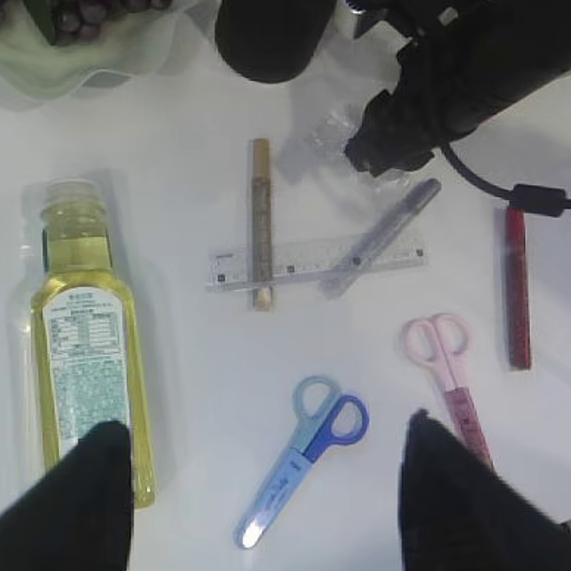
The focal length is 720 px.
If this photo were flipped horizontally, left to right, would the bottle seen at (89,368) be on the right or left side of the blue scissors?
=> right
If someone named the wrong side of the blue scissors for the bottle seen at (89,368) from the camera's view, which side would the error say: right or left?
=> right
